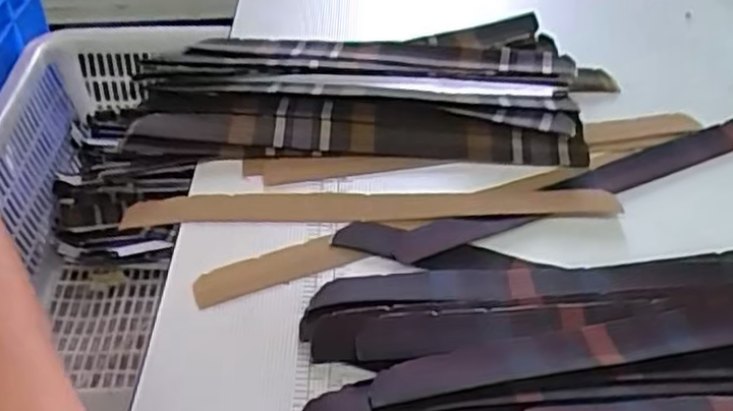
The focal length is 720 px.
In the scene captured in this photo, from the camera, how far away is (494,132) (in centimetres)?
41.1

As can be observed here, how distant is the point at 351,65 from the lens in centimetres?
45.5

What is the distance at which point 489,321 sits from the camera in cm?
31.0

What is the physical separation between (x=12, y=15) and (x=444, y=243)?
1.953ft

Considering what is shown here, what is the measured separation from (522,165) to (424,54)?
0.105 meters

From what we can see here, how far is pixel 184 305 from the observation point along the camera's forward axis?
1.098 ft

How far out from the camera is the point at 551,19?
56.5 centimetres

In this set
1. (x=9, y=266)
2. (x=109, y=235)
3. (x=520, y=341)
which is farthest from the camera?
(x=109, y=235)

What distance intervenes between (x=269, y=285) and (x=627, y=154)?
0.223 m

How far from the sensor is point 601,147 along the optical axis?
42.2cm

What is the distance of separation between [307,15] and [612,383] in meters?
0.439

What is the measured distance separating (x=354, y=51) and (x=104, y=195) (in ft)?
1.108

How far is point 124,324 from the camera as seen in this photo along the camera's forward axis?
0.628 metres

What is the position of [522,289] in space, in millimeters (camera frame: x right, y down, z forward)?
(71, 38, 329)

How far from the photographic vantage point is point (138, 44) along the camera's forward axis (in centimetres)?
74.0

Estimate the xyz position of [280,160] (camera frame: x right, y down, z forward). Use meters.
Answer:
(-0.048, -0.025, 0.405)

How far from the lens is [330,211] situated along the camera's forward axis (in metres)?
0.382

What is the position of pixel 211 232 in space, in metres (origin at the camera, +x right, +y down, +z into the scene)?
(-0.079, 0.014, 0.366)

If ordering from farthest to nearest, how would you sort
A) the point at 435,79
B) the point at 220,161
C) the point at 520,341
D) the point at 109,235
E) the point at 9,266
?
the point at 109,235 > the point at 435,79 > the point at 220,161 > the point at 520,341 > the point at 9,266

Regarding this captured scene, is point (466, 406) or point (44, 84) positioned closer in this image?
point (466, 406)

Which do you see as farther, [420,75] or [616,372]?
[420,75]

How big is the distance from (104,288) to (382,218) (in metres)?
0.382

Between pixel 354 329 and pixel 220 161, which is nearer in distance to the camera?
pixel 354 329
